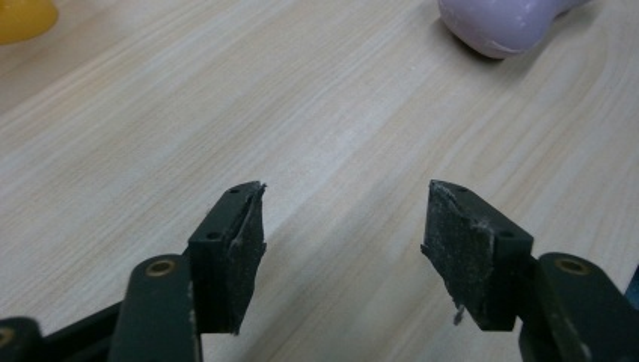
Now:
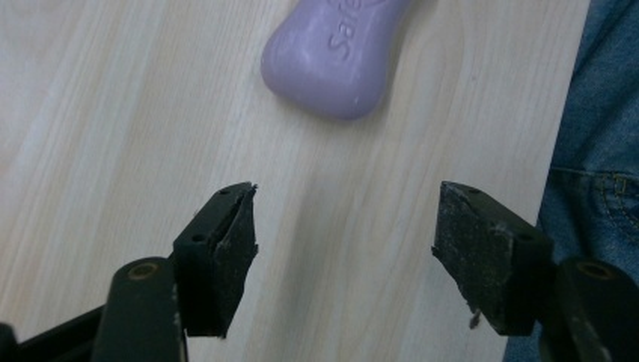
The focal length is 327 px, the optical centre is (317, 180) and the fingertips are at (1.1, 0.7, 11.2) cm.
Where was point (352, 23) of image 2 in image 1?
out of view
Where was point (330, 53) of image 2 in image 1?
out of view
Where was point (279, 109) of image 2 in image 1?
[430, 38]
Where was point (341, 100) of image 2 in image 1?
[509, 15]
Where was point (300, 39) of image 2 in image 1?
out of view
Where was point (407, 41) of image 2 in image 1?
[556, 40]
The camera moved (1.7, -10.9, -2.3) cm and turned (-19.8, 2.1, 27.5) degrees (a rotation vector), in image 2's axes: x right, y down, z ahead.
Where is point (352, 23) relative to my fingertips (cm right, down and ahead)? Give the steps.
In image 1: out of view, so can't triangulate
Estimated depth: about 12.4 cm
Right of the camera = (x - centre x) * depth / focal length = (352 - 317) * 12.4 / 327 = 1.3 cm
Down from the camera = (y - centre y) * depth / focal length = (23 - 180) * 12.4 / 327 = -6.0 cm
Offset = (right, down, depth) - fingertips = (1.3, -6.0, 12.4) - (1.1, 0.7, 11.2) = (0.2, -6.7, 1.2) cm
Is that point where the fingertips would close? no
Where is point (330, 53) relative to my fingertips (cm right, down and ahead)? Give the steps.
In image 1: out of view, so can't triangulate
Estimated depth: about 12.3 cm
Right of the camera = (x - centre x) * depth / focal length = (330 - 317) * 12.3 / 327 = 0.5 cm
Down from the camera = (y - centre y) * depth / focal length = (53 - 180) * 12.3 / 327 = -4.8 cm
Offset = (right, down, depth) - fingertips = (0.5, -4.8, 12.3) - (1.1, 0.7, 11.2) = (-0.6, -5.5, 1.1) cm
Is that point where the fingertips would close? no
